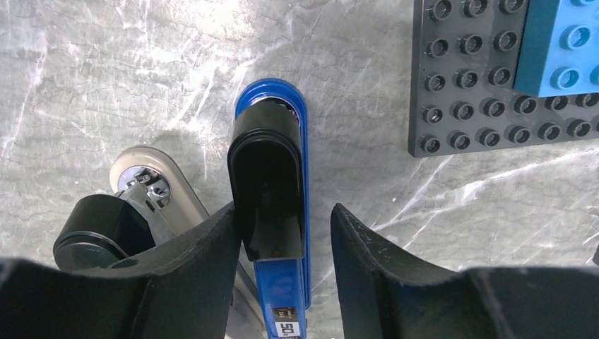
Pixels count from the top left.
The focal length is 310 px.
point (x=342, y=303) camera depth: 11.1 centimeters
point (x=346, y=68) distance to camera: 15.5 centimeters
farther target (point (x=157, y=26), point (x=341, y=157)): point (x=341, y=157)
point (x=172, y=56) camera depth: 14.9 centimeters
